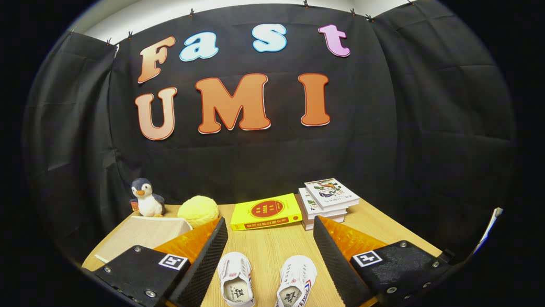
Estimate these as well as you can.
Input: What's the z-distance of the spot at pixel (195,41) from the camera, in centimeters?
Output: It's roughly 68.6 cm from the lens.
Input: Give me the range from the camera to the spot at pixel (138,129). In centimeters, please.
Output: 77.8 cm or so.
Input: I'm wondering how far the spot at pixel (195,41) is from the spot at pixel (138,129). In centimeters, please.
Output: Straight line: 66.8 cm.
